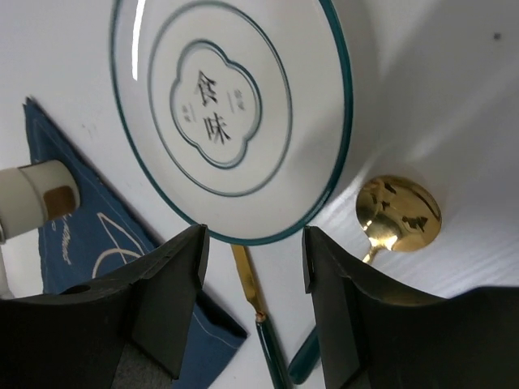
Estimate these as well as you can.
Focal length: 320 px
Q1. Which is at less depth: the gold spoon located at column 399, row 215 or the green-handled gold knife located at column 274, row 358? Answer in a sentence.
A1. Between the gold spoon located at column 399, row 215 and the green-handled gold knife located at column 274, row 358, the one more in the foreground is the gold spoon.

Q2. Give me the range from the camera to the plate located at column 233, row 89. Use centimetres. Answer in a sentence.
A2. Looking through the camera, the plate located at column 233, row 89 is about 18.9 centimetres away.

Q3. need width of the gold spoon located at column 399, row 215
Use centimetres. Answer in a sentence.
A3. The gold spoon located at column 399, row 215 is roughly 3.8 centimetres across.

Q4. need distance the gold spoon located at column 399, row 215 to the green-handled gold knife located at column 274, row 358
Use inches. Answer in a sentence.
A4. distance from the gold spoon located at column 399, row 215 to the green-handled gold knife located at column 274, row 358 is roughly 6.7 inches

